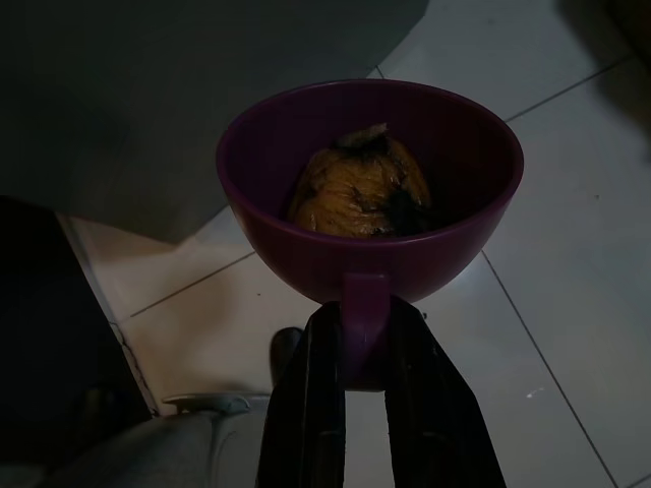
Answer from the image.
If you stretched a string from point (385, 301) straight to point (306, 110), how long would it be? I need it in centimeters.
Approximately 8.6 cm.

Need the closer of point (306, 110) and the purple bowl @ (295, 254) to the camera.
The purple bowl @ (295, 254).

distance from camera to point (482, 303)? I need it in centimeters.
Approximately 59.9 cm.

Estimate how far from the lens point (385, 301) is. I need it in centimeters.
Approximately 9.3 cm.

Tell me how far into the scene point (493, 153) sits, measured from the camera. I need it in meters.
Approximately 0.125 m.

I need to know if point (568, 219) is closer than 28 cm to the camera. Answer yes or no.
No.

